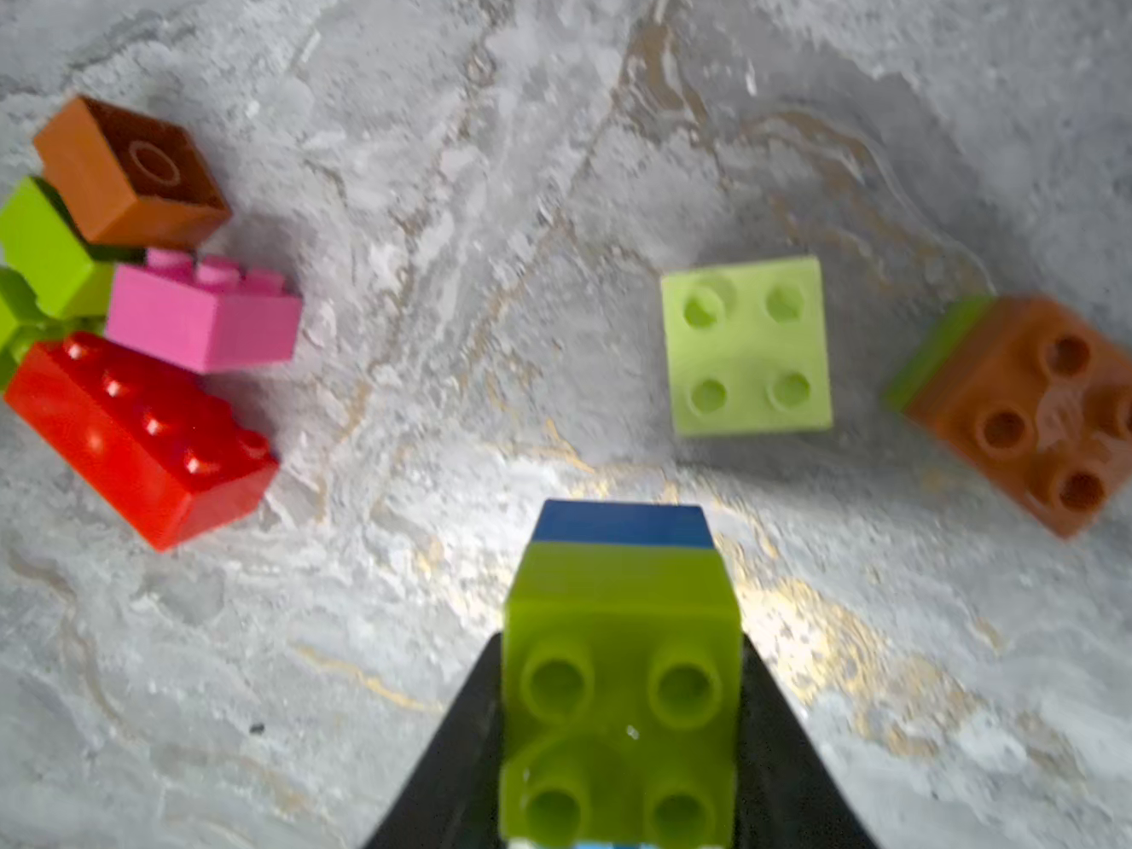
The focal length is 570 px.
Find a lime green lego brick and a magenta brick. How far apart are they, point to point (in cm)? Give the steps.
Lime green lego brick: pixel (747, 359), depth ≈ 11.5 cm
Magenta brick: pixel (213, 316), depth ≈ 14.6 cm
Gap across the image ≈ 12.9 cm
Depth gap = 14.6 − 11.5 = 3.1 cm
Total distance = √(gap across the image² + depth gap²) = √(12.9² + 3.1²) = 13.3 cm
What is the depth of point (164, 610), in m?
0.189
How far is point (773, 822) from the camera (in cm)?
6.3
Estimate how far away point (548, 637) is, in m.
0.078
